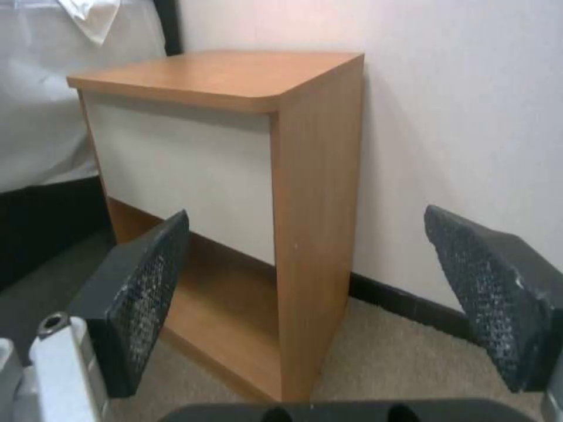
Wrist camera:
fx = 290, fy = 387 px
Prompt: Which sits in front relative to the camera, point (267, 138) or point (142, 200)? Reply in plain English.
Response: Point (267, 138) is nearer the lens.

Prompt: Which one is less deep in the scene, point (481, 172) or point (390, 192)? Reply in plain English.
Response: Point (481, 172), it seems.

Prompt: Can you see whether the table at (311, 193) or point (312, 294) is farther from the camera? Reply in plain English.
Response: My answer is point (312, 294).

Prompt: Is point (132, 38) less than 30 cm from the camera?
Response: no

Prompt: What's the z-distance of point (216, 174) from the camera? Use cm. A rough figure will do. Reply in plain English.
Response: It's roughly 38 cm from the lens.

